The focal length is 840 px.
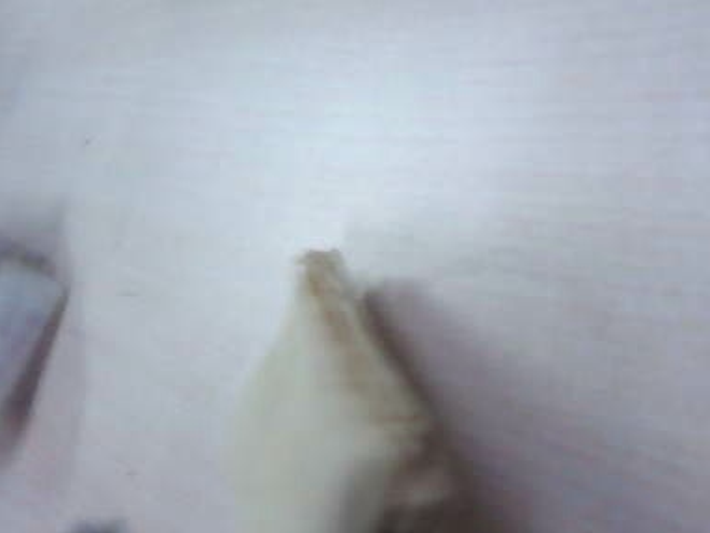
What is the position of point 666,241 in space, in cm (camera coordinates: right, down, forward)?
(4.6, -0.4, 12.6)

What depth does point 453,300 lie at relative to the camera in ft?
0.485

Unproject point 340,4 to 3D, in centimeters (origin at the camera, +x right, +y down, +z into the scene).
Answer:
(-0.3, -5.9, 18.7)

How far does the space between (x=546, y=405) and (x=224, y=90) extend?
11.8 cm

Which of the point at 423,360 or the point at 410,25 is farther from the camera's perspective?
the point at 410,25

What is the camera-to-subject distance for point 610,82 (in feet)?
0.451

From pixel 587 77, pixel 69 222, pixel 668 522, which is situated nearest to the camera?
pixel 668 522

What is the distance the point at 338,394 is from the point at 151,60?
0.146 metres

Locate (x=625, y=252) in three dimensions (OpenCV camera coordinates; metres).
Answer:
(0.041, -0.002, 0.129)

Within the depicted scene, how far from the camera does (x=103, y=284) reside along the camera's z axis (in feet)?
0.732

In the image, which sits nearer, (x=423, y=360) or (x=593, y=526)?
(x=593, y=526)

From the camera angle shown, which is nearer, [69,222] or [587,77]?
[587,77]

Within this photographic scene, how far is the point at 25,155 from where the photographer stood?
27.4cm

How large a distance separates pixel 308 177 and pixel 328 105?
0.017 m

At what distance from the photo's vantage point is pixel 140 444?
19.6cm

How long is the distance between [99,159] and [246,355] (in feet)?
0.306

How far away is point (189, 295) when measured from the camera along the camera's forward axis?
0.648 feet

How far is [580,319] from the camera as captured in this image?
0.132 meters

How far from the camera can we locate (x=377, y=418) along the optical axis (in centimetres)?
11.9

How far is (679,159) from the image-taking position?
127 millimetres

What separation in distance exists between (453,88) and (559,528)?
0.260ft

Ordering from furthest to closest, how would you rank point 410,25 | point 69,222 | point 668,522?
point 69,222 > point 410,25 > point 668,522
